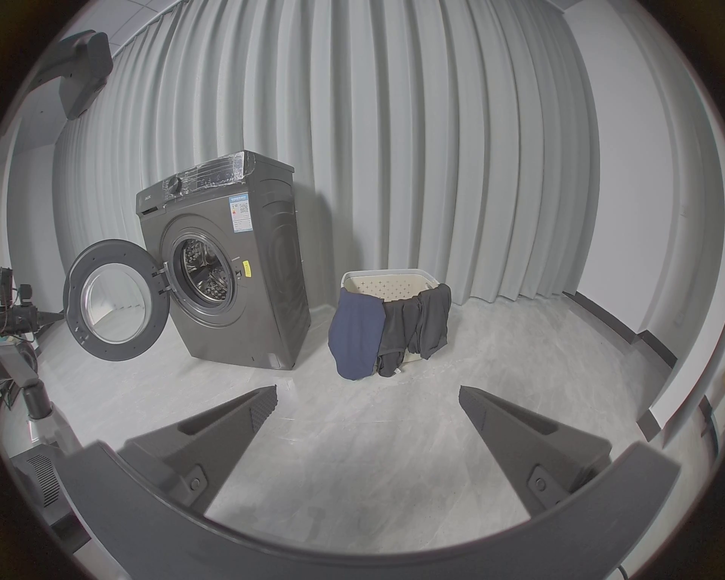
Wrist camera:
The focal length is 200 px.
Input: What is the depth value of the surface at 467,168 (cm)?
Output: 91.7 cm
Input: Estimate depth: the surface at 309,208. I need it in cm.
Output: 101.7 cm
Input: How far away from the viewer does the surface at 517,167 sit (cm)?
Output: 84.2 cm
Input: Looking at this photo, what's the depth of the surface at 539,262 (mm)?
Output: 1132 mm
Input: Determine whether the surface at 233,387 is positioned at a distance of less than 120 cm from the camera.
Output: yes
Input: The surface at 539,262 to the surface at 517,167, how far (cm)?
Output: 70.8 cm
